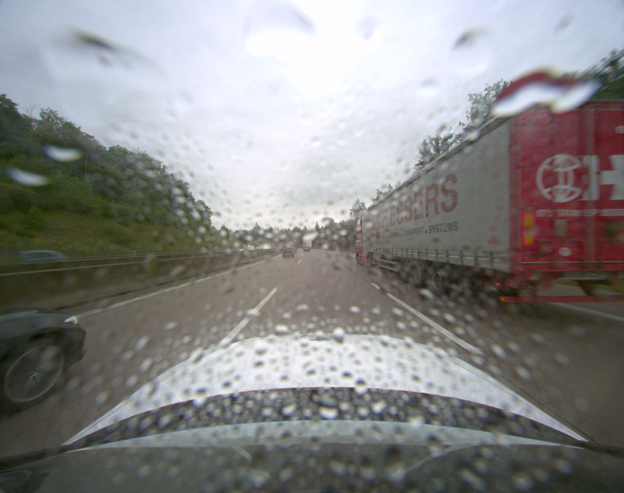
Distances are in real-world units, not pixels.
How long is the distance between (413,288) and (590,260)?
492 centimetres

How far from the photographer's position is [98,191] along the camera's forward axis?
199 ft

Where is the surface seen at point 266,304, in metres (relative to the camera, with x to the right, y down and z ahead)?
(-1.33, 1.57, 6.25)

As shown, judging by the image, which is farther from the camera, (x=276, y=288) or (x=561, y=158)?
(x=276, y=288)

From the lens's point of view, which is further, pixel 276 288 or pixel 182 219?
pixel 182 219

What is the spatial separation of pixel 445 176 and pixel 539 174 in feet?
9.18

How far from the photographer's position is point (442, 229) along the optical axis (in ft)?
21.1

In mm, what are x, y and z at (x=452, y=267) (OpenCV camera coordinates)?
(3546, 565, 6068)

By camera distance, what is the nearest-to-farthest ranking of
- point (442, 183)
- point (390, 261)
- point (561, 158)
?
point (561, 158)
point (442, 183)
point (390, 261)

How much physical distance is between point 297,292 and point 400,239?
479 cm

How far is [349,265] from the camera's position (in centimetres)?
1742

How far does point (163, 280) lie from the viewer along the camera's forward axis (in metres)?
9.98

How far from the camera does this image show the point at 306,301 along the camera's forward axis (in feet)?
21.2

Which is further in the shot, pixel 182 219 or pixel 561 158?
pixel 182 219

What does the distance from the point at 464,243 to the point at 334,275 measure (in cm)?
711

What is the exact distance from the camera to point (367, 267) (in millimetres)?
14201

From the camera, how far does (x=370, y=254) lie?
15320 millimetres

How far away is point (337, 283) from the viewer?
369 inches

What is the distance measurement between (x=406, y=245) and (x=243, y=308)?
639cm

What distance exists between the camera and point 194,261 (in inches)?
509

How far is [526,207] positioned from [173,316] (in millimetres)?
7060

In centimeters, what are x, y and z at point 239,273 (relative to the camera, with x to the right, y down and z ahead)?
(-463, 166, 1397)

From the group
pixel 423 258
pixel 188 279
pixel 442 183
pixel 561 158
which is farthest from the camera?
pixel 188 279
